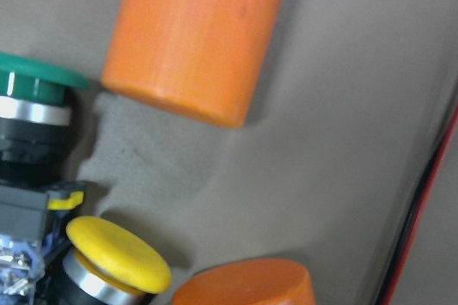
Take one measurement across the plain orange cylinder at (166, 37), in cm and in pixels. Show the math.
Physical size ≈ 4.3 cm
Endpoints: (115, 24), (261, 63)
Size in pixels = sqrt((261 - 115)^2 + (63 - 24)^2) = 151 px
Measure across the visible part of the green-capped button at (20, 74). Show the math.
Physical size ≈ 1.2 cm
Endpoints: (16, 97), (25, 57)
Size in pixels = sqrt((25 - 16)^2 + (97 - 57)^2) = 41 px
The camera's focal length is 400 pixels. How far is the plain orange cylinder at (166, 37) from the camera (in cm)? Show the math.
Depth = focal length * physical size / size in pixels = 400 * 4.3 / 151 = 11.4 cm
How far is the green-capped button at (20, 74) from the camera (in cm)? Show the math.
Depth = focal length * physical size / size in pixels = 400 * 1.2 / 41 = 11.7 cm
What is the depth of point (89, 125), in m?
0.149
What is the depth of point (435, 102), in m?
0.150
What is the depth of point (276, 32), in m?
0.146
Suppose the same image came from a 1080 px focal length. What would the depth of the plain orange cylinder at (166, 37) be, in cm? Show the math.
Depth = focal length * physical size / size in pixels = 1080 * 4.3 / 151 = 30.8 cm
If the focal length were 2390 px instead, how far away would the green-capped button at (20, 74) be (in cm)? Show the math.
Depth = focal length * physical size / size in pixels = 2390 * 1.2 / 41 = 70.0 cm
